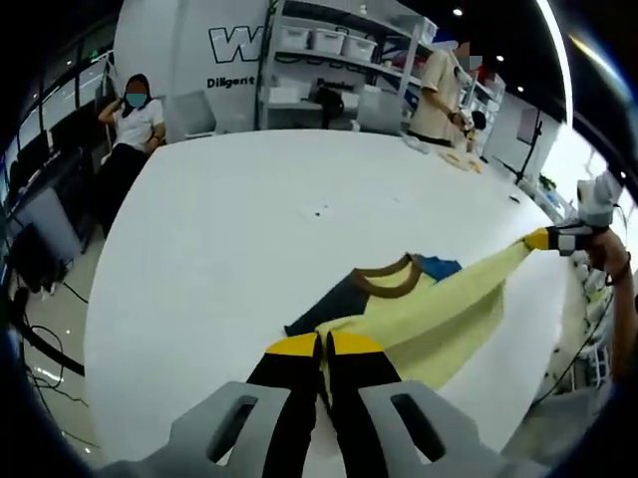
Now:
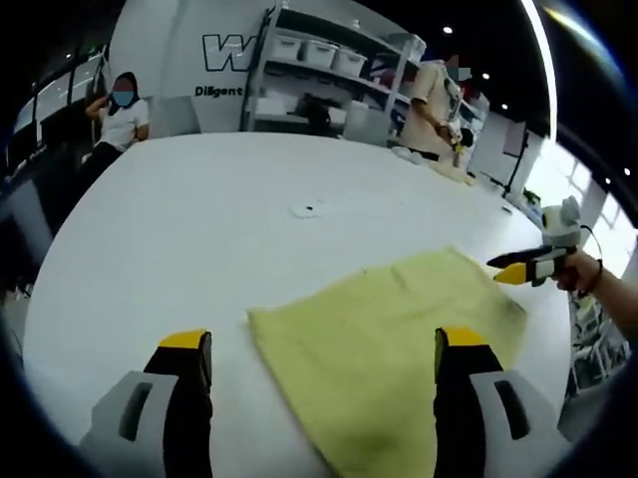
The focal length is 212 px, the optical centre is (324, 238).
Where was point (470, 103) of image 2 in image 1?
[485, 84]
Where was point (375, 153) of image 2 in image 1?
[385, 144]
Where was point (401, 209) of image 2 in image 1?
[399, 207]
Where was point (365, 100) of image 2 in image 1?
[378, 82]
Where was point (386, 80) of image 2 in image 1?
[398, 62]
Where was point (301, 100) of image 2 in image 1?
[314, 85]
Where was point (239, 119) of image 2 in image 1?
[254, 107]
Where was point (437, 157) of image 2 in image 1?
[449, 143]
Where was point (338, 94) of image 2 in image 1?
[350, 77]
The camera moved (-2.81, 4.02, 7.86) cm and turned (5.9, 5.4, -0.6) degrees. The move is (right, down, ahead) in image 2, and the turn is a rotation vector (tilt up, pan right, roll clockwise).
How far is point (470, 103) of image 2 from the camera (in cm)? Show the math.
Same point in image 1: (485, 84)
Lens distortion: too large to triangulate
Estimated depth ≈ 306.9 cm
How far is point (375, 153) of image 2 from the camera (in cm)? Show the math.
Same point in image 1: (385, 144)
Lens distortion: too large to triangulate
Estimated depth ≈ 85.3 cm
